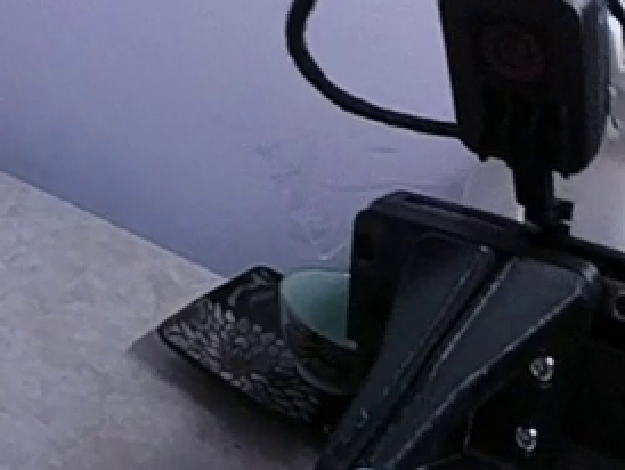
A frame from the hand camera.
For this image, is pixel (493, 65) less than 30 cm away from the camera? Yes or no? yes
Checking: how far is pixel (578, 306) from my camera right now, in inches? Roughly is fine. 7 in
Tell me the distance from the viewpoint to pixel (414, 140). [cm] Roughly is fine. 75 cm
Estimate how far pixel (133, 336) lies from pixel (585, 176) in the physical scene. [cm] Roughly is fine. 45 cm
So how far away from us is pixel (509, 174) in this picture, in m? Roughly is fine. 0.22 m
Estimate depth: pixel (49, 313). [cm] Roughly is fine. 58 cm
